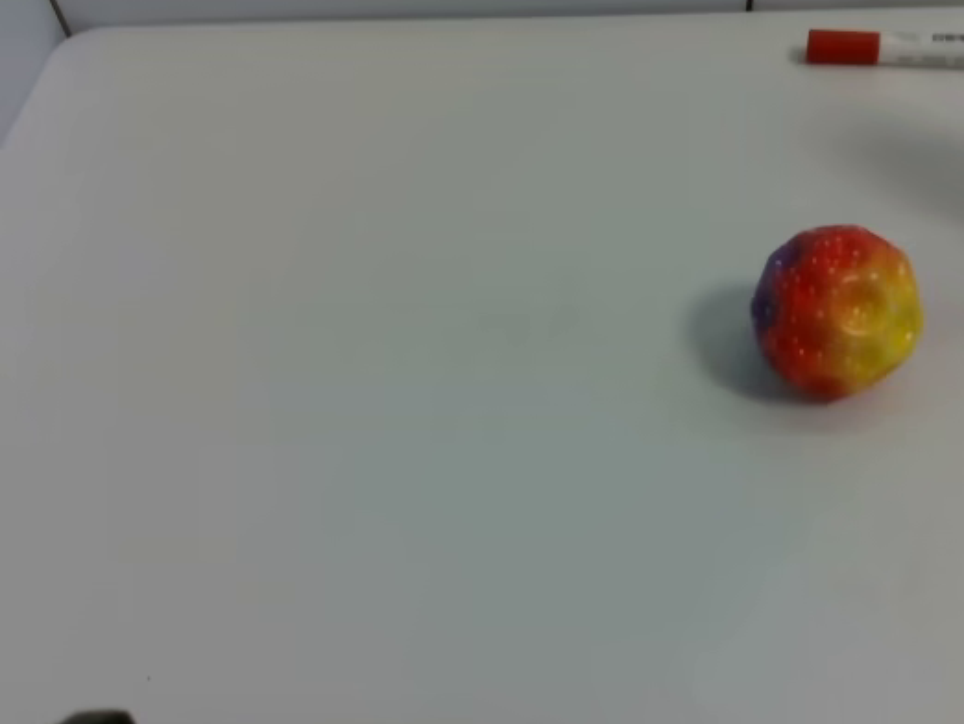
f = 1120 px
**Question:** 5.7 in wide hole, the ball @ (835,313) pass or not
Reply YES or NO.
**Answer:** YES.

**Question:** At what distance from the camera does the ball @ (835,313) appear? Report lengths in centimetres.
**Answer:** It's 42.7 cm away.

